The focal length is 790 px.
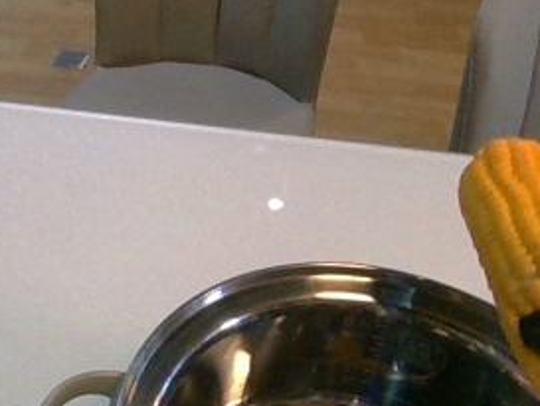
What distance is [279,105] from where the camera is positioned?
1456 millimetres

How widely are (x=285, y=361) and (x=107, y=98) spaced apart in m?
1.07

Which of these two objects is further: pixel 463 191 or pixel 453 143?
pixel 453 143

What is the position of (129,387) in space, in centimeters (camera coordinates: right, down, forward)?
(-6.5, 8.4, 36.4)

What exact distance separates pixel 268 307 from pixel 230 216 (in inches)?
11.74

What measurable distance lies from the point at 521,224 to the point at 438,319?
0.13 m

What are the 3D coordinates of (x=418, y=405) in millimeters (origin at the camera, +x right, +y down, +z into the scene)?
(76, 106, 447)

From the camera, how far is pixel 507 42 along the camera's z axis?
109.8cm

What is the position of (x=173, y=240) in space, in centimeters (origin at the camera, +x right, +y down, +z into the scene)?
(-8.3, 3.1, 67.4)

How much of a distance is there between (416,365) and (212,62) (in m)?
1.19

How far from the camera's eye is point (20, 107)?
81.3 cm

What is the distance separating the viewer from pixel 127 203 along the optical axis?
709 mm

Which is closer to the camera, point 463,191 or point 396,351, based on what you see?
point 463,191

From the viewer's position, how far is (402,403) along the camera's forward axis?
1.473ft

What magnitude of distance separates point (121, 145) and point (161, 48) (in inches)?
31.34

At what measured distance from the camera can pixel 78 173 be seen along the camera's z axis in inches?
28.95

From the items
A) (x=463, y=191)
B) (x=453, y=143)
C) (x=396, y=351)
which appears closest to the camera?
(x=463, y=191)

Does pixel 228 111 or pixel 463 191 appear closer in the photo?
pixel 463 191

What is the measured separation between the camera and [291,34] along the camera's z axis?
56.33 inches

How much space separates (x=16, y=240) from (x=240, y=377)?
0.999ft

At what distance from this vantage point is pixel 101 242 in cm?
65.9

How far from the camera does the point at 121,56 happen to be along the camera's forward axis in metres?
1.52

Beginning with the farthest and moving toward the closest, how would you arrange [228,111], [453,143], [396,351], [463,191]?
[228,111] > [453,143] > [396,351] > [463,191]
